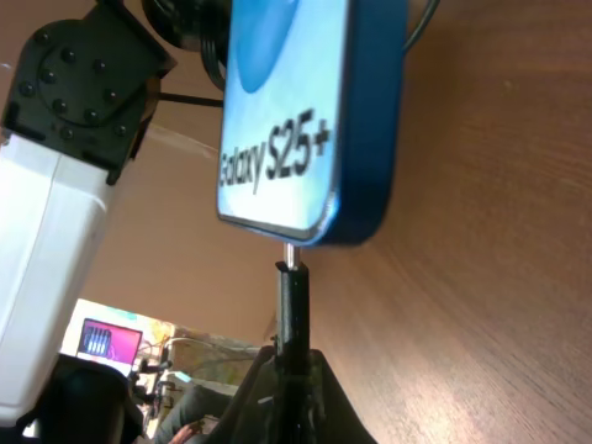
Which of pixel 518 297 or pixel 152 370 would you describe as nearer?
pixel 518 297

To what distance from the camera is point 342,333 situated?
616 mm

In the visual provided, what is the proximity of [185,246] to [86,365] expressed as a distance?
521 mm

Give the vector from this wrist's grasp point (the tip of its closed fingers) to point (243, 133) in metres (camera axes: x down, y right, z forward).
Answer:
(-0.054, -0.012, -0.009)

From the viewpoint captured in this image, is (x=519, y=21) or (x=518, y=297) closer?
(x=518, y=297)

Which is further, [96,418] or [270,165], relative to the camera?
[96,418]

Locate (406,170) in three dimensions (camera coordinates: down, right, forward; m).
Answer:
(-0.076, 0.164, 0.593)

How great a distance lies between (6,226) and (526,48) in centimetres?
51.1

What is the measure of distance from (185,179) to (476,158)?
536mm

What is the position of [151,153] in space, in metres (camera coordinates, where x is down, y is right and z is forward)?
(-0.130, -0.274, 0.757)

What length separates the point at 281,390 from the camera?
0.248ft

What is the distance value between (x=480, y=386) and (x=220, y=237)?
1.945ft

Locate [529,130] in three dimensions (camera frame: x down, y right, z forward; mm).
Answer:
(-93, 237, 402)

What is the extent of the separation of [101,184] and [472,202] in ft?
1.24

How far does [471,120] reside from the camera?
49.1 cm

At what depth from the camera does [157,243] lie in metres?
0.82

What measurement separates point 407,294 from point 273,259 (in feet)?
1.40

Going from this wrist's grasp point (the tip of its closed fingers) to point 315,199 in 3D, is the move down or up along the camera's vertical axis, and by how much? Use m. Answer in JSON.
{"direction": "up", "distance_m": 0.037}

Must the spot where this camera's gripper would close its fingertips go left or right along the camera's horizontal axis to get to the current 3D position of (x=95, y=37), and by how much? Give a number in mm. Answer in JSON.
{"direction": "left", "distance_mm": 97}

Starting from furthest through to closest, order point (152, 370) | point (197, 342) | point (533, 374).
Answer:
point (197, 342) → point (152, 370) → point (533, 374)

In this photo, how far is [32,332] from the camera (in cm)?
23.7

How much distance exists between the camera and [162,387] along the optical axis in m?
2.15

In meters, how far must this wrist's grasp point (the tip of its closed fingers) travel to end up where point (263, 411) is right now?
0.03

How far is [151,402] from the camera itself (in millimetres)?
2114

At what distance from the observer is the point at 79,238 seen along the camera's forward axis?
8.92 inches

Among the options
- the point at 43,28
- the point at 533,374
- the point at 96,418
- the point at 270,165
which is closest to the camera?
the point at 270,165

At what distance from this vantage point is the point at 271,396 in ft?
0.23
